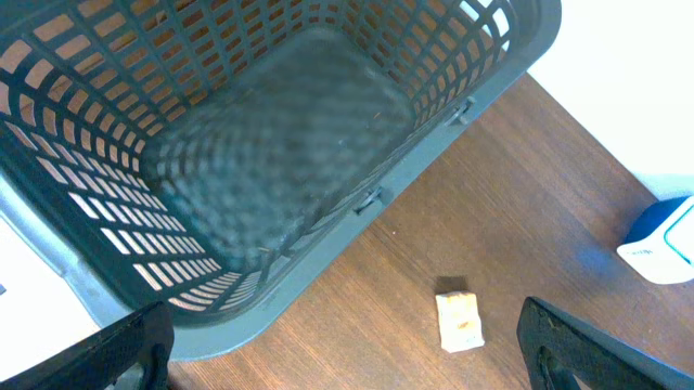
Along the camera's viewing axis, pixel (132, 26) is 31.7cm out.
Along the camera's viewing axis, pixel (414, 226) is 53.7cm out.
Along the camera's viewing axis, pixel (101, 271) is 20.0cm out.
